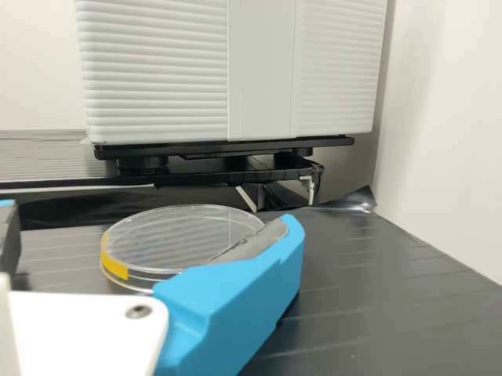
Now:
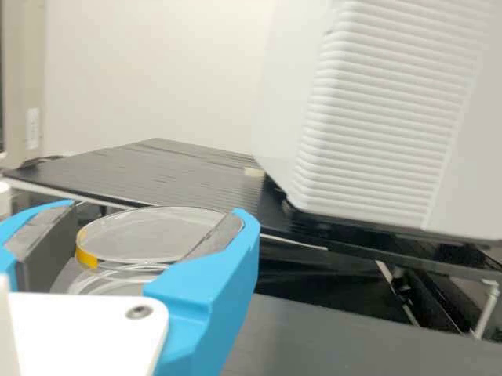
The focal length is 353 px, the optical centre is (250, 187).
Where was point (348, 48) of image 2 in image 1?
out of view
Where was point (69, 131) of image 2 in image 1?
out of view
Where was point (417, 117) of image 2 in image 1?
out of view
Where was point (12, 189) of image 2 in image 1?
out of view
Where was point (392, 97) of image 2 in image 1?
out of view
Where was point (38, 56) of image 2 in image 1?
out of view
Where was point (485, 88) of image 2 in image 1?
out of view
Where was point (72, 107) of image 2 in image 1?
out of view
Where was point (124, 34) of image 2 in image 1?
out of view
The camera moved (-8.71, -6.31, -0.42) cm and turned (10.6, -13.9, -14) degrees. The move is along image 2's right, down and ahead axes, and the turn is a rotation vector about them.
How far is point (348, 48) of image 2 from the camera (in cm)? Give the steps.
In image 1: out of view, so can't triangulate
Estimated depth ≈ 29.1 cm
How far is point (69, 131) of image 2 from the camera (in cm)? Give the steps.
In image 1: out of view, so can't triangulate
Estimated depth ≈ 101.9 cm
